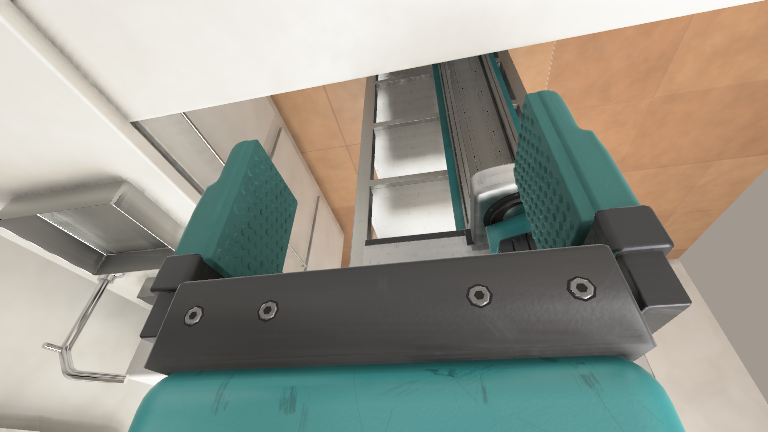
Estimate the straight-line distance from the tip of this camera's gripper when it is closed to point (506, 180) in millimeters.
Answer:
433

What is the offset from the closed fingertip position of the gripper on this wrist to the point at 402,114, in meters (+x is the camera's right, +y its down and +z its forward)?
(0.072, -0.389, 1.202)

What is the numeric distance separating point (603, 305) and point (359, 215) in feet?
2.637

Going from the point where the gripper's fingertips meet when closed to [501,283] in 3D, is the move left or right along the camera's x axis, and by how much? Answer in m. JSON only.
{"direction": "right", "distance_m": 0.019}

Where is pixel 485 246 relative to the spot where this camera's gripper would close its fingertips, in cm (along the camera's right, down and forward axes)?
(19.8, 8.4, 51.9)

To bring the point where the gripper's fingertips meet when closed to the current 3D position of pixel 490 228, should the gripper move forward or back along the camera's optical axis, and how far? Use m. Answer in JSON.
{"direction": "forward", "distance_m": 0.454}

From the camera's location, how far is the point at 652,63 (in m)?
1.546

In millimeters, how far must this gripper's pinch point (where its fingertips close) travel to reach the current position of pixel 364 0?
607

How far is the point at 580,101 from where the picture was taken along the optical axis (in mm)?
1710

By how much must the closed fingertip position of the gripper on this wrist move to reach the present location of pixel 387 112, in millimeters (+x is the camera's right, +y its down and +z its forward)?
(11, -395, 1195)

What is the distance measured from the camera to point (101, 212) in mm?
1039

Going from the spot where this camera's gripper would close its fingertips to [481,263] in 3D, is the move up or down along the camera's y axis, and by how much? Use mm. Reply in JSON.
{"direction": "down", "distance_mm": 33}

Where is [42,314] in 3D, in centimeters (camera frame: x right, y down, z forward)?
(-159.9, 46.1, 153.3)

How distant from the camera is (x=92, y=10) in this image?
62.5 centimetres

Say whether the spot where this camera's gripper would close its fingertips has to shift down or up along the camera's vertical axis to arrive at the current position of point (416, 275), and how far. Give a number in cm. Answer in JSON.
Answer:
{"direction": "down", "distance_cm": 3.5}

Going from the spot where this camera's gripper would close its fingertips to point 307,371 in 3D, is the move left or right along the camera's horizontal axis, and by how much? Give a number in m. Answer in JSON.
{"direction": "left", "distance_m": 0.017}

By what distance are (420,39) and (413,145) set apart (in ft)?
1.578

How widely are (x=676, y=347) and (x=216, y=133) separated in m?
3.446

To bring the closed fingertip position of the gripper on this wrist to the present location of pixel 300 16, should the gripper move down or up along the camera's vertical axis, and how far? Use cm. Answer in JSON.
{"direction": "up", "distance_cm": 35.9}

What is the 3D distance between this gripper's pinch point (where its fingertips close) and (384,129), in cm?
98.0
